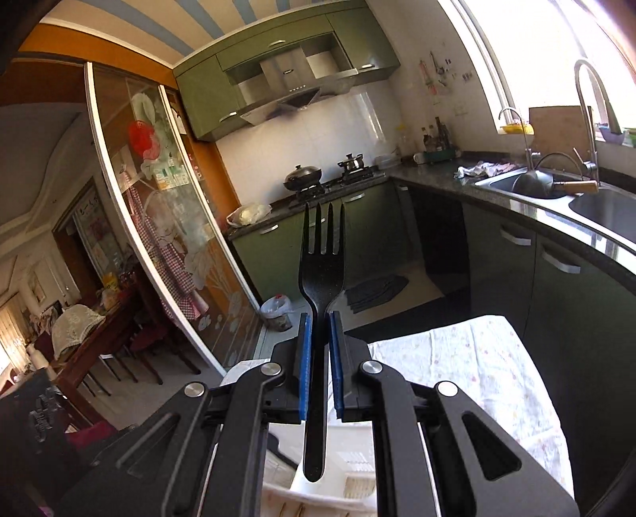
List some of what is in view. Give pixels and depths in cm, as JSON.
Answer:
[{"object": "black plastic fork", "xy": [322, 271], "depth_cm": 13.3}]

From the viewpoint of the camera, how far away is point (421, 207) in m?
1.27

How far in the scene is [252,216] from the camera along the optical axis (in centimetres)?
179.3

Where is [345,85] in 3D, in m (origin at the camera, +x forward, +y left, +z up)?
(1.584, -0.235, 1.425)

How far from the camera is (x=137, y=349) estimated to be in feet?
4.91

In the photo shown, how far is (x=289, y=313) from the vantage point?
72.59 inches

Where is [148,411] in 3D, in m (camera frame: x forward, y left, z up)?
(1.343, 1.341, -1.192)

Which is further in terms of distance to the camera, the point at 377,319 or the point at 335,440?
the point at 377,319

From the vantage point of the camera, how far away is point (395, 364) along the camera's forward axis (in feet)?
1.23

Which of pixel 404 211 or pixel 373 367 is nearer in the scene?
pixel 373 367

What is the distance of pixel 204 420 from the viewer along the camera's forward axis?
62mm

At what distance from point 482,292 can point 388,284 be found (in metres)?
1.02

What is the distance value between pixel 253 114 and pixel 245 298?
4.671 ft

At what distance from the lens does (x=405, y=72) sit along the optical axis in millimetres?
1454

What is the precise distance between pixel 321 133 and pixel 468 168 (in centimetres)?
138.9

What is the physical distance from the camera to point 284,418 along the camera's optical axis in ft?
0.22

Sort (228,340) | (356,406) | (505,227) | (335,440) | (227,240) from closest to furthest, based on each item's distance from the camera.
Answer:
(356,406) → (335,440) → (505,227) → (228,340) → (227,240)

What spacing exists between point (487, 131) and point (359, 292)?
1491 millimetres
